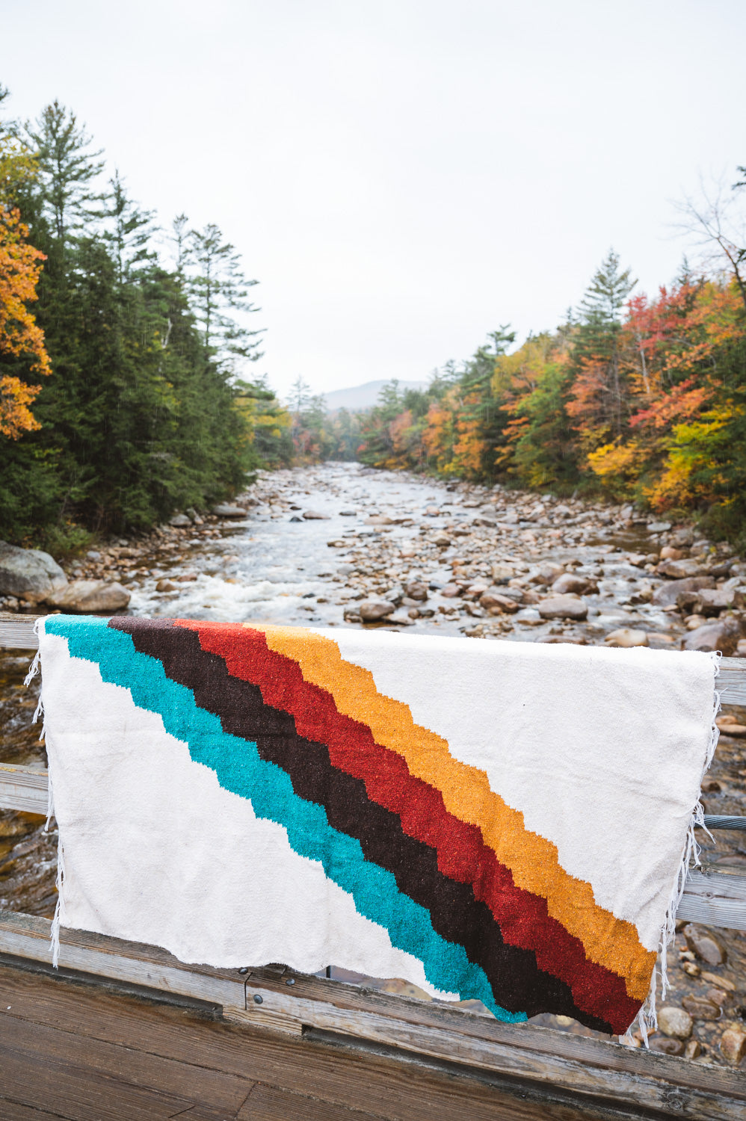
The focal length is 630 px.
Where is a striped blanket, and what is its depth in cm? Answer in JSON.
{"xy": [382, 800], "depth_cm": 172.0}
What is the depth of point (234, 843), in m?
1.80
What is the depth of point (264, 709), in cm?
177.7
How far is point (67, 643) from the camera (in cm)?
185.9
